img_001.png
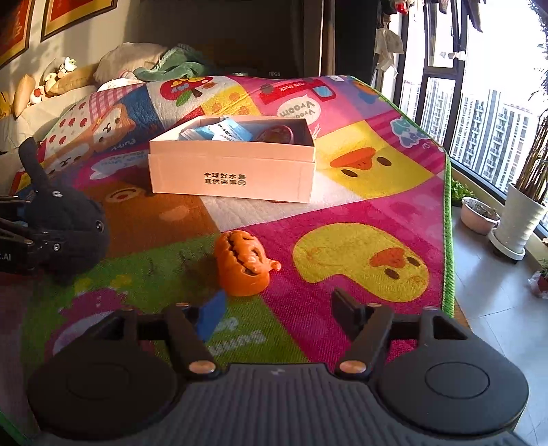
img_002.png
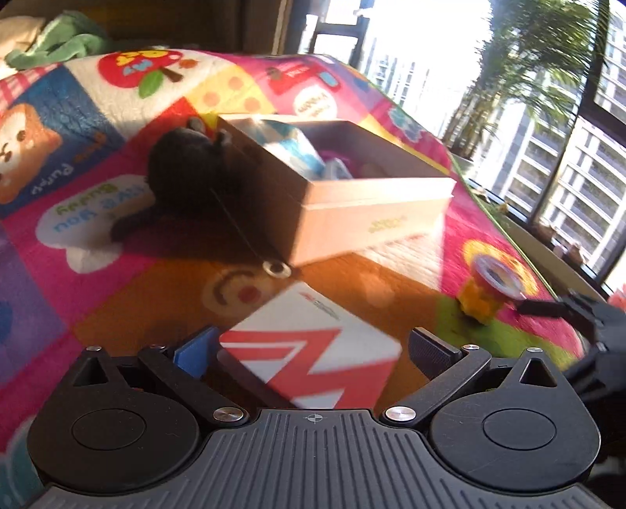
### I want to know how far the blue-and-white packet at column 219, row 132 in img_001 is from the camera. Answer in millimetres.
348

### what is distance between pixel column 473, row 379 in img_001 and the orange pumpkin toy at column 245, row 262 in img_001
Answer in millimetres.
149

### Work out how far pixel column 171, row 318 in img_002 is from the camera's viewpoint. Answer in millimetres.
158

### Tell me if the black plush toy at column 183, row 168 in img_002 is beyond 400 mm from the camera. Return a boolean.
False

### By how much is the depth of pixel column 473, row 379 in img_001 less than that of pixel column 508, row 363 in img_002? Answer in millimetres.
40

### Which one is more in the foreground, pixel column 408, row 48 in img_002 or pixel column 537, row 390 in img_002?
pixel column 537, row 390 in img_002

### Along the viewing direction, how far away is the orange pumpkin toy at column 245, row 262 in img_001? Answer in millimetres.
171

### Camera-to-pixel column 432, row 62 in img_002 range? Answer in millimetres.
1888

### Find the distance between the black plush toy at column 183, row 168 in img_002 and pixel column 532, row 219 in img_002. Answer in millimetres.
2112

